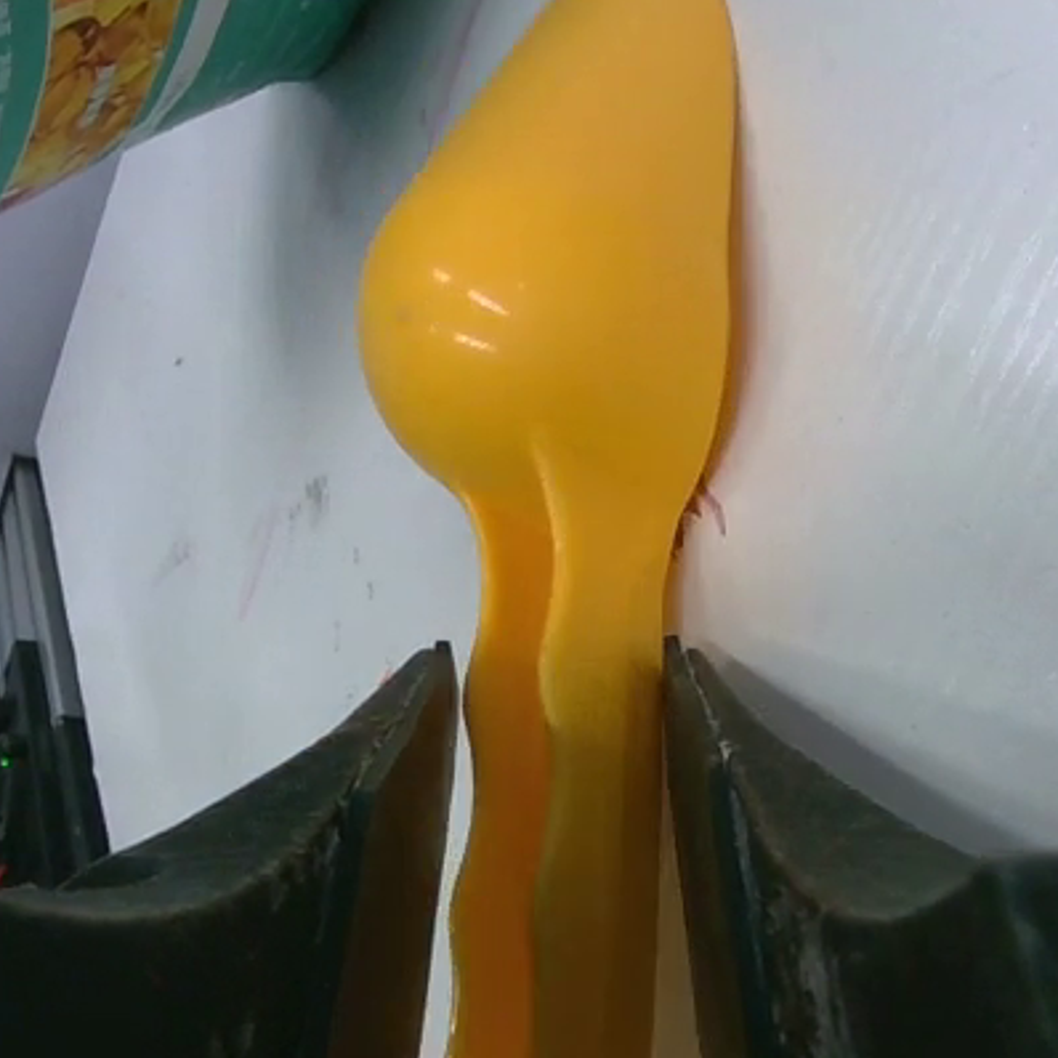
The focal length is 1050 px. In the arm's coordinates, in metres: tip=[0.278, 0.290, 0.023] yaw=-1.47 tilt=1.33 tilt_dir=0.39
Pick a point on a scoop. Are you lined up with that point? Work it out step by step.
Scoop: at (548, 267)
Spot straight below the gripper: (562, 677)
Error right in the image ≈ 0.024 m
Error up in the image ≈ 0.048 m
Image right, in the arm's axes = (cos(yaw), sin(yaw)) = (cos(-1.47), sin(-1.47)) = (0.101, -0.995)
Image up, in the arm's axes = (-sin(yaw), cos(yaw)) = (0.995, 0.101)
Move = error right · image right + error up · image up = 0.024 · (0.101, -0.995) + 0.048 · (0.995, 0.101) = (0.050, -0.019) m
Goal = tip + move = (0.278, 0.290) + (0.050, -0.019) = (0.328, 0.271) m
Length of the move = √(0.050² + (-0.019)²) = 0.053 m
Lined up (within 0.02 m)? 0.053 ≥ 0.02, so no
